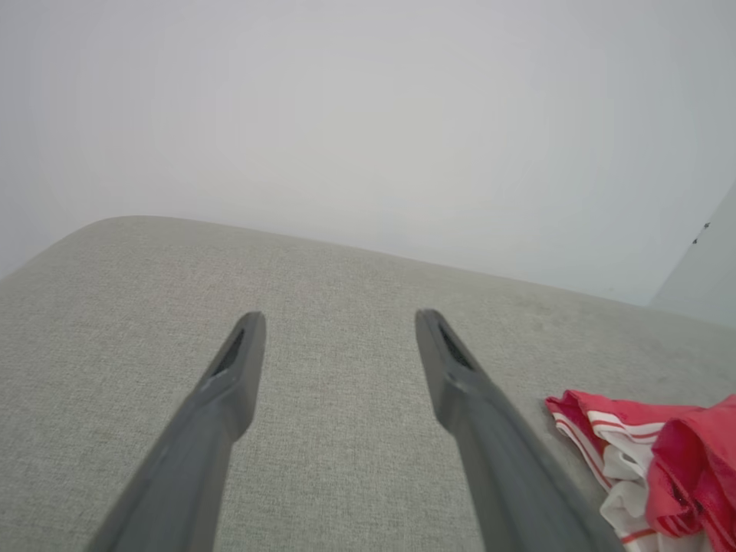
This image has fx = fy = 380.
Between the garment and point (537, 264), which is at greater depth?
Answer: point (537, 264)
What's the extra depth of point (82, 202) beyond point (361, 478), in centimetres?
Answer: 39
